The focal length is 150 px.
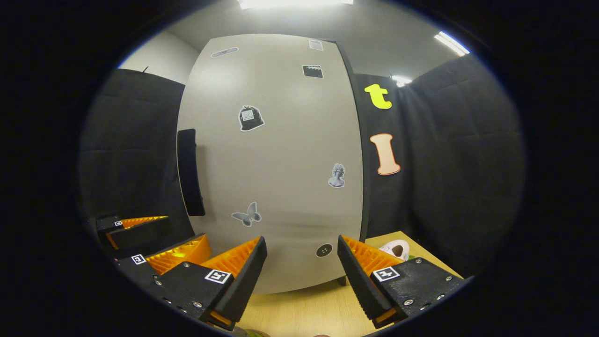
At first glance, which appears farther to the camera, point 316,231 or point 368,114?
point 368,114

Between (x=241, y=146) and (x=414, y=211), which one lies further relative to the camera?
(x=414, y=211)

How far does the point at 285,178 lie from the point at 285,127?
0.331ft

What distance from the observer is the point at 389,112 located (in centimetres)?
90.0

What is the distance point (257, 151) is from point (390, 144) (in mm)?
925

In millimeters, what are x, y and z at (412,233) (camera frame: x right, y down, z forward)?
(794, 496, 744)

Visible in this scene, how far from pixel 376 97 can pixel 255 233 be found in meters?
1.272

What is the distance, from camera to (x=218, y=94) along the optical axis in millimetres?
205

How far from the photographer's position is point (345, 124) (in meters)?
0.281

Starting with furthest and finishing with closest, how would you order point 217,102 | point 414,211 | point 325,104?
point 414,211
point 325,104
point 217,102

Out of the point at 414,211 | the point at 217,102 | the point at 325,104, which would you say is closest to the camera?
the point at 217,102

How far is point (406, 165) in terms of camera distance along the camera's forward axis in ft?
2.665

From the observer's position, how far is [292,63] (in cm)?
24.2

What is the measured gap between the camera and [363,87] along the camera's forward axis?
95.8cm

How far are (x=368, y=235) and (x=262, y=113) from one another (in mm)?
909

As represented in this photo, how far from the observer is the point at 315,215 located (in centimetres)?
27.4

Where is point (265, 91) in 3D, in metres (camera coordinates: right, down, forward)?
(-0.064, -0.168, 0.231)

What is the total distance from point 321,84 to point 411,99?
1.099 meters

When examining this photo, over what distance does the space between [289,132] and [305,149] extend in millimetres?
44

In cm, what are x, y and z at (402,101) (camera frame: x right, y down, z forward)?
(86.6, -67.3, 89.7)

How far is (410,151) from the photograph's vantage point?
0.831 meters

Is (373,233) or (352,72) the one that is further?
(373,233)

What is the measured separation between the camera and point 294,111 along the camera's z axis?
0.819 feet
